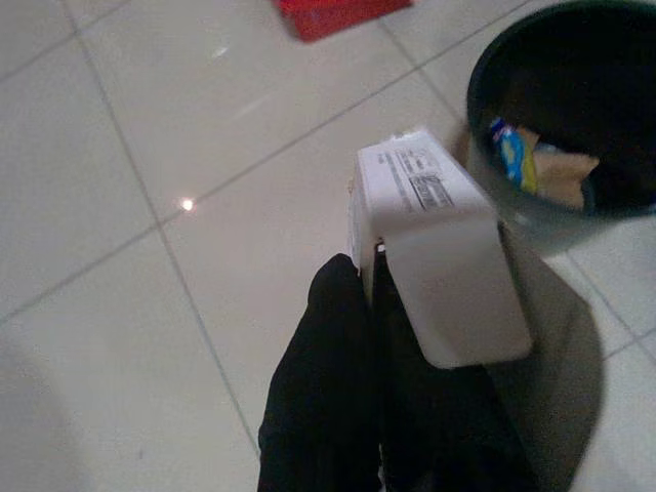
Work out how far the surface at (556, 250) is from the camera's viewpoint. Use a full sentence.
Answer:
From the viewpoint of this photo, the surface at (556, 250) is 58.1 centimeters away.
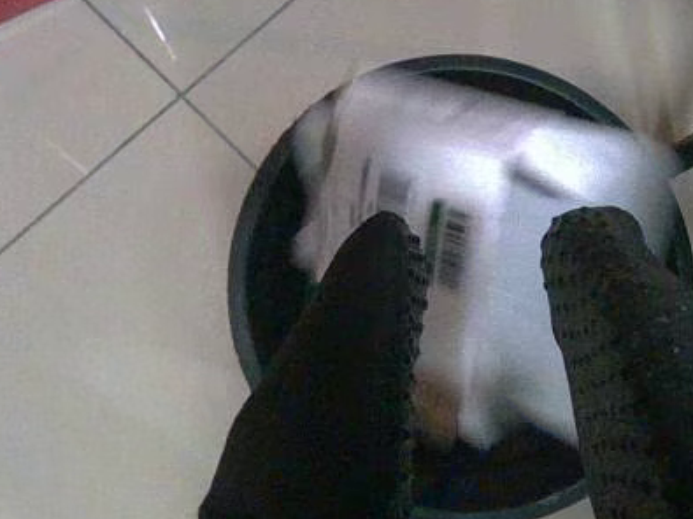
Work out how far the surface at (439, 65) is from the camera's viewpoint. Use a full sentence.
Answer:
From the viewpoint of this photo, the surface at (439, 65) is 40.4 centimeters away.
